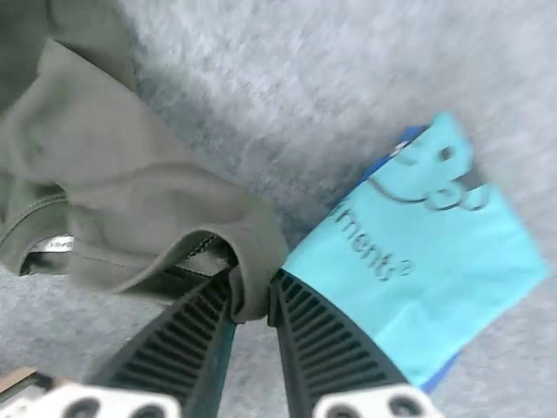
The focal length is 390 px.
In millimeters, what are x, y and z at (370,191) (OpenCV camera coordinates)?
(55, -12, 259)

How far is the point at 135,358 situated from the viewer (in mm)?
85

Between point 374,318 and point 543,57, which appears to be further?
point 543,57

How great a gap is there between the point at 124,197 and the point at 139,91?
9.1 centimetres

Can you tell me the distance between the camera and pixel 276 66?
0.269 m

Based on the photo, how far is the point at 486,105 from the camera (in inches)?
12.22

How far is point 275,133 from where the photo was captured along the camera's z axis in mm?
276

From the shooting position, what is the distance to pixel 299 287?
122 millimetres

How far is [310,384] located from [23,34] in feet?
0.783

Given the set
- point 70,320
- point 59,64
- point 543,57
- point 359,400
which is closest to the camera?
point 359,400

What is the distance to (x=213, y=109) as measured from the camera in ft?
0.868

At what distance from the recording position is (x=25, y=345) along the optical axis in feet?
0.849

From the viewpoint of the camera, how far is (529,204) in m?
0.334

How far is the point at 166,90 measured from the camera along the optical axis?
0.256 m

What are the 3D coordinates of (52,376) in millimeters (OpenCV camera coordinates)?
(-158, 113, 265)

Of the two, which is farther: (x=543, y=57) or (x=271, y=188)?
(x=543, y=57)

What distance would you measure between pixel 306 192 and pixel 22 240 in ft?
0.593

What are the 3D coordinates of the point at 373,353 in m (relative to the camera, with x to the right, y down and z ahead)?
(0.020, 0.033, 0.090)

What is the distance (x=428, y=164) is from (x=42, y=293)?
26.8cm

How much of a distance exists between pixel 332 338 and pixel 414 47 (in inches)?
10.13

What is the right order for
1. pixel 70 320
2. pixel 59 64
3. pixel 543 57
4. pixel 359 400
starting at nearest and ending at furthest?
pixel 359 400 → pixel 59 64 → pixel 70 320 → pixel 543 57

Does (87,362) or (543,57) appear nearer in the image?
(87,362)

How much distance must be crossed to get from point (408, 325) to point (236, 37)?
0.757ft
